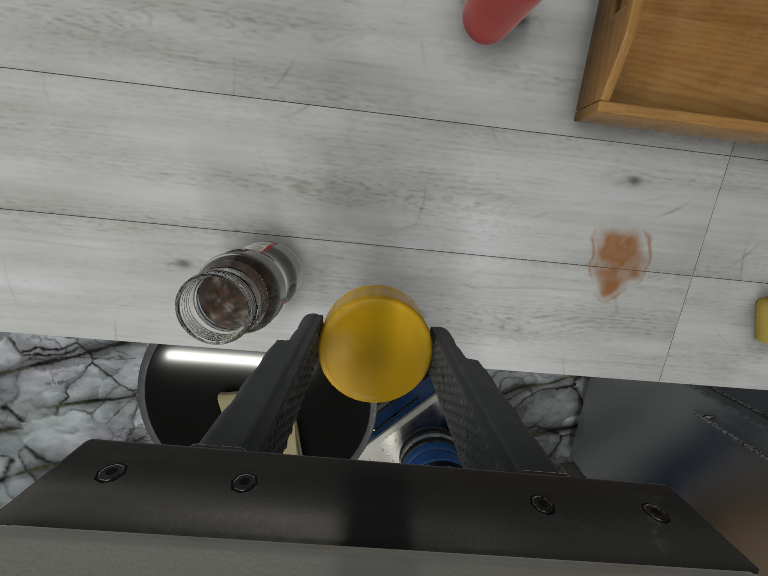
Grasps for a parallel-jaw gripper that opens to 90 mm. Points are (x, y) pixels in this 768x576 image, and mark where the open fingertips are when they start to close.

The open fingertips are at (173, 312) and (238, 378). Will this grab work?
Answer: No

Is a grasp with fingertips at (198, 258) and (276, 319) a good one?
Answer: Yes

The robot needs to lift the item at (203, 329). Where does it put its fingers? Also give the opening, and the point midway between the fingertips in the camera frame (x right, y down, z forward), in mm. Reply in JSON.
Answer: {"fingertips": [[203, 258], [262, 334]], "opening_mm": 82, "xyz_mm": [-132, 8, 295]}

